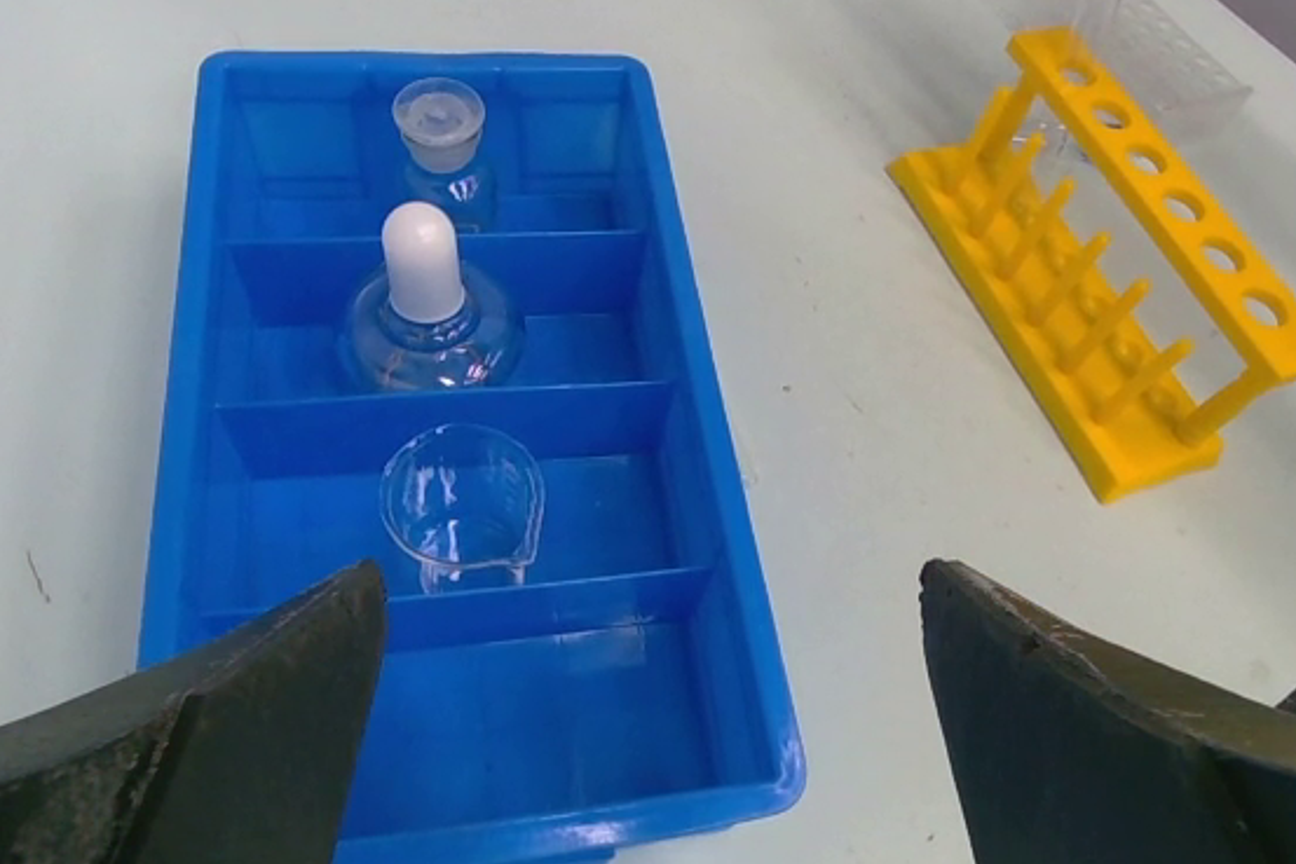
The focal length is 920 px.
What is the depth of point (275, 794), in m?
0.107
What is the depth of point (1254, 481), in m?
0.475
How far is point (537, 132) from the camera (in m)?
0.448
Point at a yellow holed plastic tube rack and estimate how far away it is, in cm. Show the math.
Pixel: (1116, 403)
Opposite edges: (978, 127), (1220, 425)
Apparent span = √((1220 - 978)² + (425 - 127)²) = 384 px
True span ≈ 20.7 cm
Depth = focal length · true span / apparent span = 920 · 20.7 / 384 = 49.6 cm
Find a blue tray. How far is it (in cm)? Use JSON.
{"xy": [575, 715], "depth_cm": 35.8}
